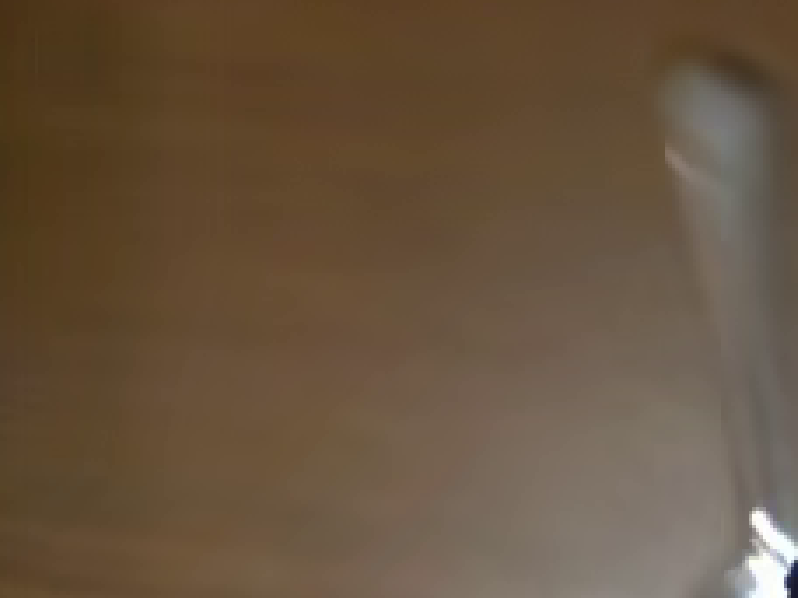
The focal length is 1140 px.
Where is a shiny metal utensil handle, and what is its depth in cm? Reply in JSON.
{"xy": [719, 113], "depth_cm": 26.4}
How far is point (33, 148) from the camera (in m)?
0.281
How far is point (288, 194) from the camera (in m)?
0.278
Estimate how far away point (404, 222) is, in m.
0.277
